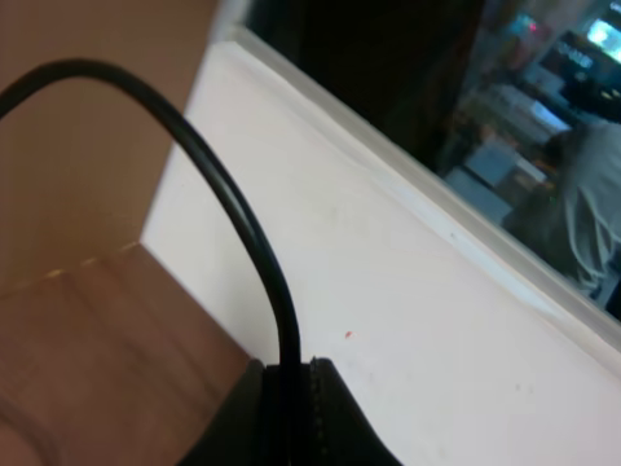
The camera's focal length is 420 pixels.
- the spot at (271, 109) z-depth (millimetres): 494
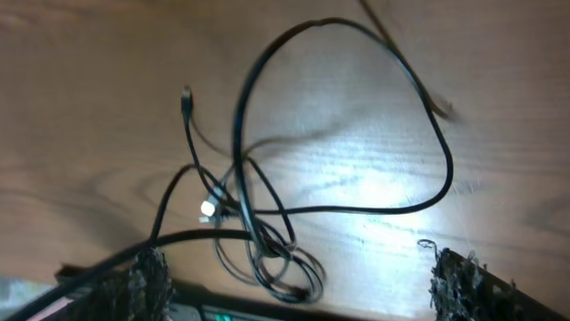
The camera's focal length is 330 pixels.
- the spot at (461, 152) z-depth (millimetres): 281
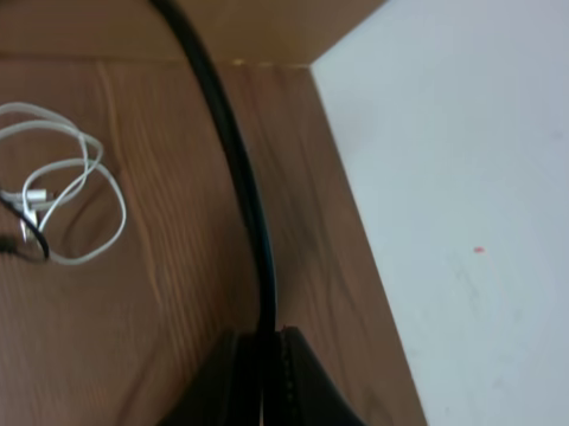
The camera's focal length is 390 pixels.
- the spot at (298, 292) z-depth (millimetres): 529
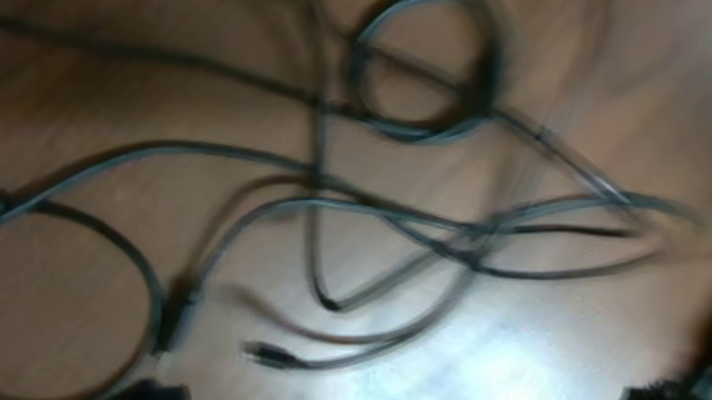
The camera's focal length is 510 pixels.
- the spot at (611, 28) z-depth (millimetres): 298
